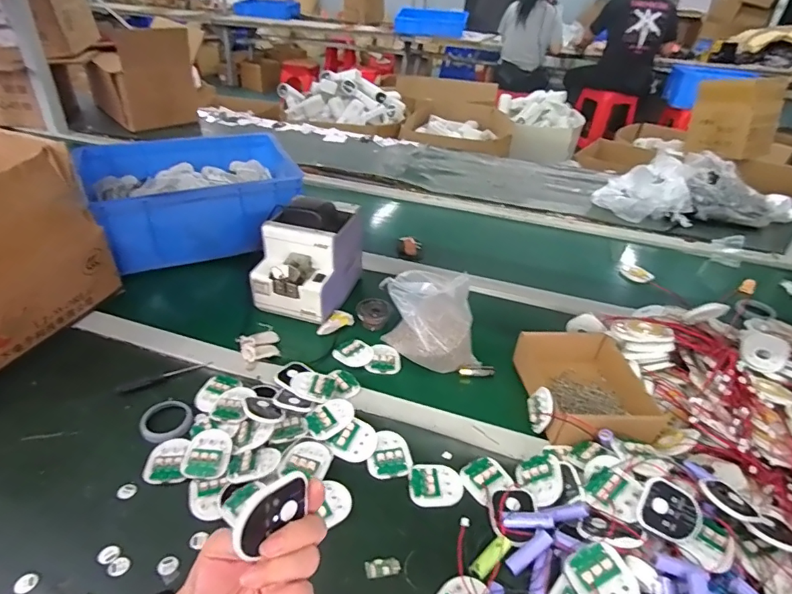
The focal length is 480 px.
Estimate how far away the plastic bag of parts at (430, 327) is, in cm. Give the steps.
Edge pixels: (430, 272), (430, 370)
True size ≈ 13.9 cm
Apparent size = 370 - 272 = 98 px
Depth = focal length × true size / apparent size = 480 × 13.9 / 98 = 68.1 cm
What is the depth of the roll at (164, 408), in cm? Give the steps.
Edge pixels: (139, 422), (193, 422)
True size ≈ 6.7 cm
Apparent size = 193 - 139 = 54 px
Depth = focal length × true size / apparent size = 480 × 6.7 / 54 = 59.6 cm
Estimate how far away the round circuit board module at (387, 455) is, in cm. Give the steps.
Edge pixels: (387, 430), (387, 479)
True size ≈ 5.8 cm
Apparent size = 479 - 430 = 49 px
Depth = focal length × true size / apparent size = 480 × 5.8 / 49 = 56.8 cm
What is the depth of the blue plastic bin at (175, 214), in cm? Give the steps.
Edge pixels: (88, 203), (302, 187)
True size ≈ 43.7 cm
Apparent size = √((302 - 88)² + (203 - 187)²) = 215 px
Depth = focal length × true size / apparent size = 480 × 43.7 / 215 = 97.6 cm
